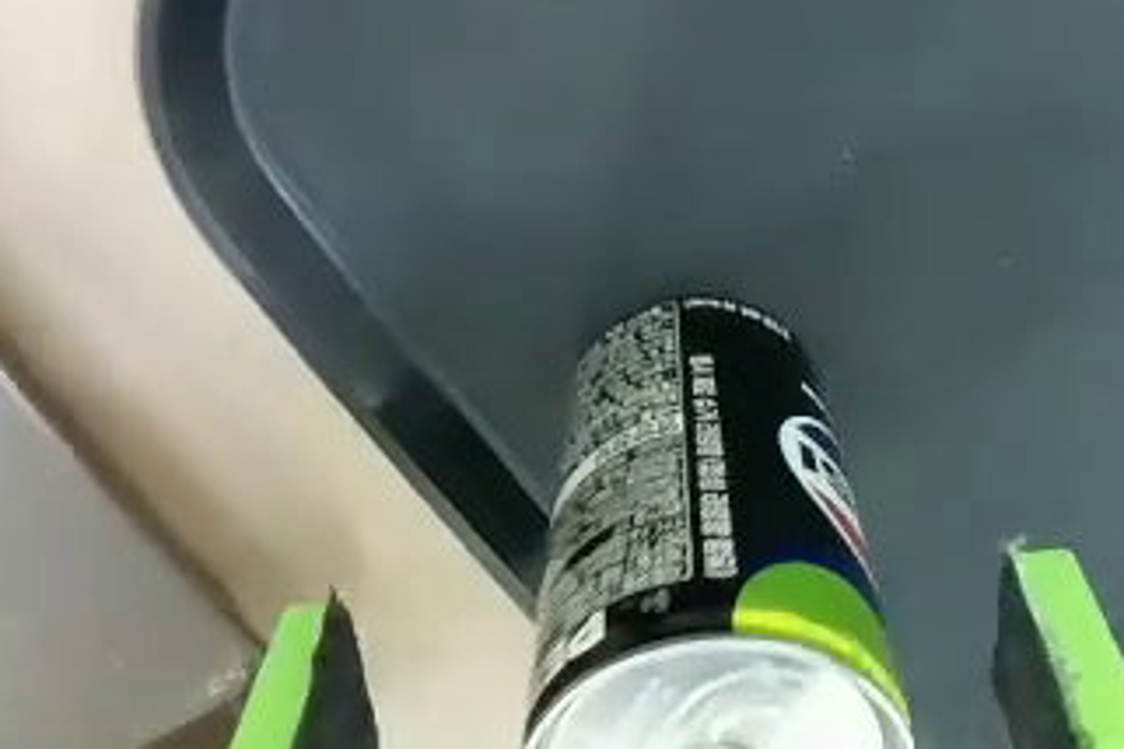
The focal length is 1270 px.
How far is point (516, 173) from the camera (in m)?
0.25
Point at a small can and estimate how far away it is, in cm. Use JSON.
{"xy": [723, 726], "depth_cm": 15.4}
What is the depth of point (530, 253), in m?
0.25
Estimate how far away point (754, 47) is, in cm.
23.8
